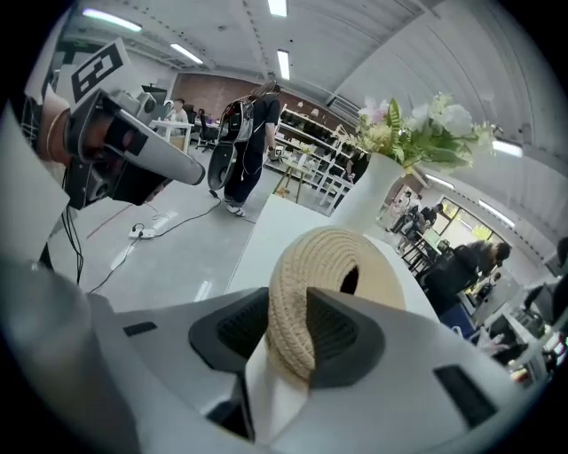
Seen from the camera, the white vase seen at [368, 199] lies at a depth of 0.25 meters.
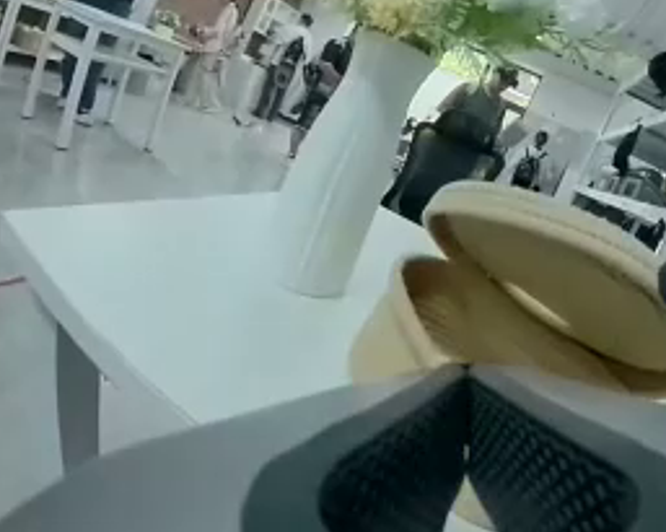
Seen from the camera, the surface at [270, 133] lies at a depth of 4.74 meters.
